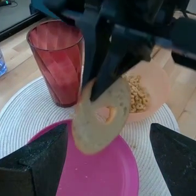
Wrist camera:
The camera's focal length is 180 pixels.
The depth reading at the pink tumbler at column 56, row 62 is 273 mm.
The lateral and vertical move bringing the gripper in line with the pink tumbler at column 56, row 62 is 68 mm to the left and 16 mm up.
